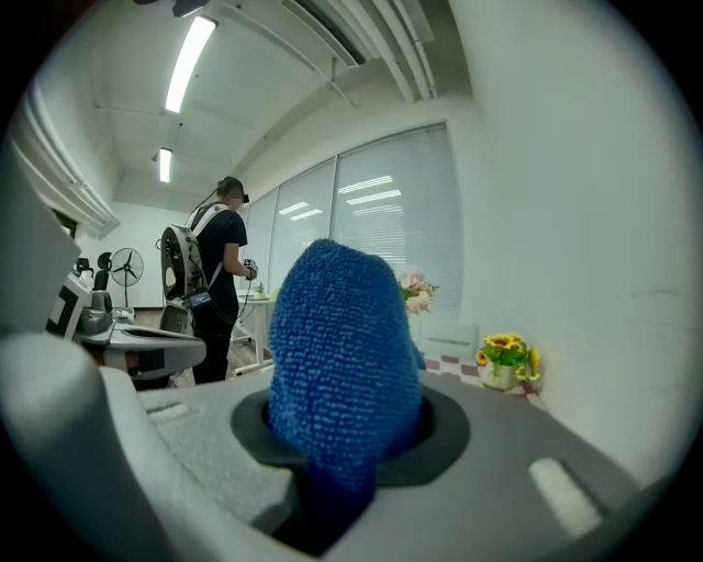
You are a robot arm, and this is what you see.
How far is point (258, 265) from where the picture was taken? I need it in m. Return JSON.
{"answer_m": 2.31}

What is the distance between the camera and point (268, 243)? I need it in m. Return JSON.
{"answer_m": 2.17}

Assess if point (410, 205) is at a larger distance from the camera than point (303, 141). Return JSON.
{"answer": false}

